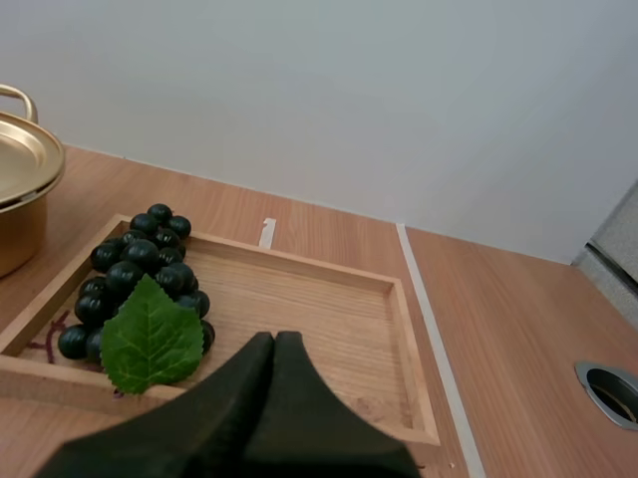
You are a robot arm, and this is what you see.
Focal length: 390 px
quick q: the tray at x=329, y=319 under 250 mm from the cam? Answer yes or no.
no
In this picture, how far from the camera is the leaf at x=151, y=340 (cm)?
20.9 cm from the camera.
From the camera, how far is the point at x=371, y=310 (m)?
The camera is 0.340 m from the point at x=371, y=310.
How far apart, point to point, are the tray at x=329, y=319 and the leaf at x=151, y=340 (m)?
About 0.148 m, straight-line.
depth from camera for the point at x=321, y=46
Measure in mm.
Its depth is about 393 mm.
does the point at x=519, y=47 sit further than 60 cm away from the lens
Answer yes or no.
no
